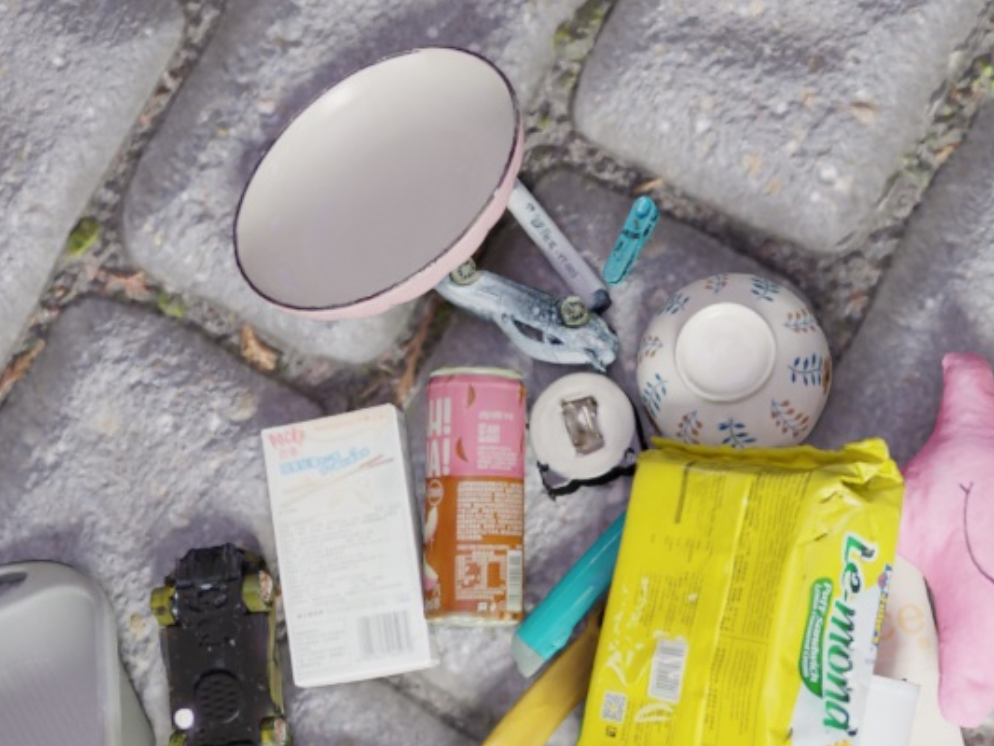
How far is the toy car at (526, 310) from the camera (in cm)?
99.7
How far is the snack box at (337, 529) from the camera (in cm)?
101.3
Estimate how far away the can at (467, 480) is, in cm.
98.1
